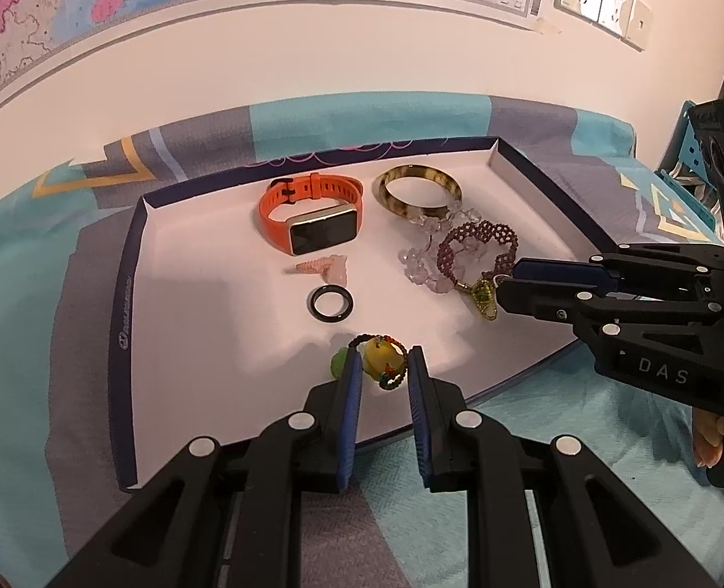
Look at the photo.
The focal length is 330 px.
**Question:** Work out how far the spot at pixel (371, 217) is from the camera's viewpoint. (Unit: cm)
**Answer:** 21.5 cm.

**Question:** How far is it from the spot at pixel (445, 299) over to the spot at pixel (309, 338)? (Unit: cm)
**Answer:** 7.7 cm.

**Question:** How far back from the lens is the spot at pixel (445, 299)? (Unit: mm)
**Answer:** 179 mm.

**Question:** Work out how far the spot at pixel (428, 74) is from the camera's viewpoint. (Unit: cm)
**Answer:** 27.2 cm.

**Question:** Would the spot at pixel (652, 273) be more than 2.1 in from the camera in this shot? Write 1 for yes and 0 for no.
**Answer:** 1

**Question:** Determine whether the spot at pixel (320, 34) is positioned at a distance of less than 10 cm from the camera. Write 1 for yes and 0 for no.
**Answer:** 0

